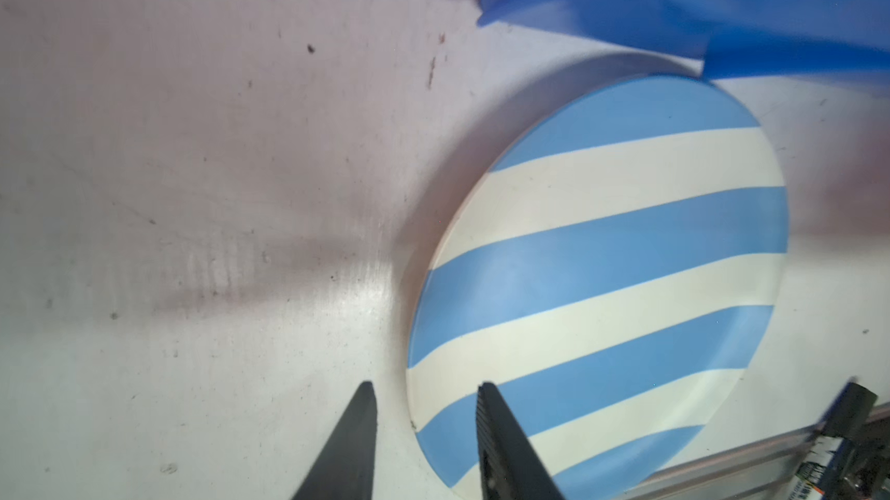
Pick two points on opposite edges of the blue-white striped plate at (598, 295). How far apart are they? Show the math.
Physical size ≈ 19.2 cm
Opposite edges: (467, 499), (727, 94)
Size in pixels = √((727 − 467)² + (499 − 94)²) = 481 px
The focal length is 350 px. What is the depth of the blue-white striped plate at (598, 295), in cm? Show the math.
Distance = focal length × physical size / size in pixels = 350 × 19.2 / 481 = 14.0 cm
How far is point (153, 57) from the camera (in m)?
0.097
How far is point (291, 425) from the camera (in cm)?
14.1
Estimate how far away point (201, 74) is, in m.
0.101
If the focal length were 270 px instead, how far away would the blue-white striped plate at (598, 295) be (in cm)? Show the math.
Distance = focal length × physical size / size in pixels = 270 × 19.2 / 481 = 10.8 cm
